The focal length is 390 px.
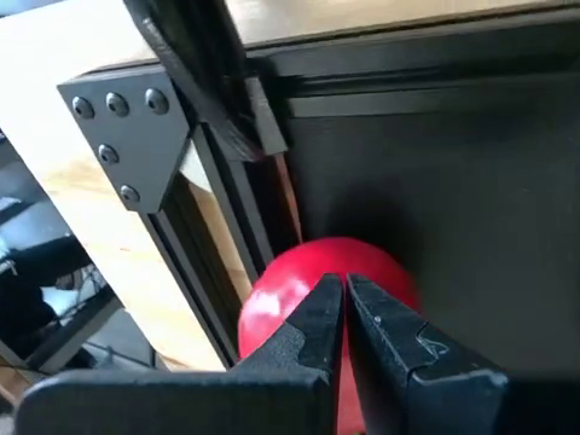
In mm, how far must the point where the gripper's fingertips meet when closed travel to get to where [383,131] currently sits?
54

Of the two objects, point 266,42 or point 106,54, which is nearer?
point 266,42

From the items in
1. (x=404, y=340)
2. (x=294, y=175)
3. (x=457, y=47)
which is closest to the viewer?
(x=404, y=340)

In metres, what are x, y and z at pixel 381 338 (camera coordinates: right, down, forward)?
(0.016, 0.022, 0.069)

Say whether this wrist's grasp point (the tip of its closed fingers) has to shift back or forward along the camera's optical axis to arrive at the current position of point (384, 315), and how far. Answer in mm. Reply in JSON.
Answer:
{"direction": "back", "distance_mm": 32}

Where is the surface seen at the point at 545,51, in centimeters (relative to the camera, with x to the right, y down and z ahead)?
(5.4, -3.5, 8.0)

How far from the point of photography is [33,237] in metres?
2.05

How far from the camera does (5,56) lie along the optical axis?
0.20m

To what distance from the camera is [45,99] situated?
0.667 feet

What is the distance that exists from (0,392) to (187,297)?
1.17m

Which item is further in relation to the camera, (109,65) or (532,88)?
(109,65)

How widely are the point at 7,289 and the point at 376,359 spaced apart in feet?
3.97

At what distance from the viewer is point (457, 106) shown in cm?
9.4

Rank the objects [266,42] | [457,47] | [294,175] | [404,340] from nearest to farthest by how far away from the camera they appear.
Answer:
[404,340], [457,47], [266,42], [294,175]

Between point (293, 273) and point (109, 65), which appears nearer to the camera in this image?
point (293, 273)

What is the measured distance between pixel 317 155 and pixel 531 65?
77 millimetres

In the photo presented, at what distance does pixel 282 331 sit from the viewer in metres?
0.07

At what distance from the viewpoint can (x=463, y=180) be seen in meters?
0.12

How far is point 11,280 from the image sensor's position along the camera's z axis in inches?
40.84

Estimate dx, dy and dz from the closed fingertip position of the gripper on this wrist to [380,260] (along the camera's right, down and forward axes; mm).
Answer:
(15, -6, 20)

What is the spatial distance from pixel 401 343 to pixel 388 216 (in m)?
0.09

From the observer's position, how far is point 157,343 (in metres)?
0.34

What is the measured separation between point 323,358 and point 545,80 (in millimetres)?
76

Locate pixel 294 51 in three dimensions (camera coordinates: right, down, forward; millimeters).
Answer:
(1, -45, 106)

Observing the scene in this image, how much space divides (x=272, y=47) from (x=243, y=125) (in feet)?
0.08

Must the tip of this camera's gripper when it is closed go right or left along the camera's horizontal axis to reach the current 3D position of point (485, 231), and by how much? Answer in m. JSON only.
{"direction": "right", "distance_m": 0.052}

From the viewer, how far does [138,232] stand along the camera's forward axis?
241mm
